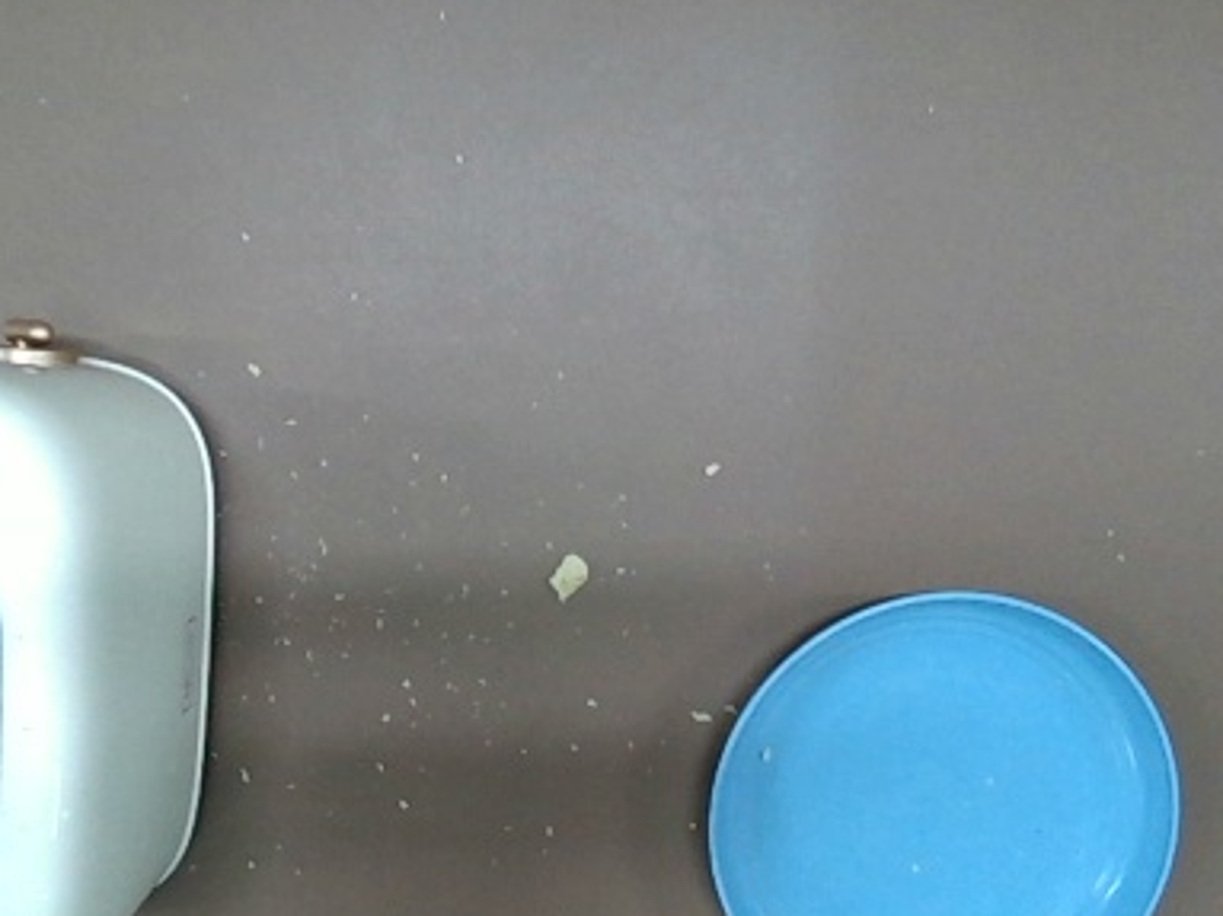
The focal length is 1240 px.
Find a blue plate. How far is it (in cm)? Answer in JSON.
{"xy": [943, 818], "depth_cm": 53.4}
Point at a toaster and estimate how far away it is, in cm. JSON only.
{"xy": [1, 502], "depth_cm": 36.3}
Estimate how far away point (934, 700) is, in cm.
52.7
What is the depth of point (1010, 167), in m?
0.51
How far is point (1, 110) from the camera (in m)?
0.50
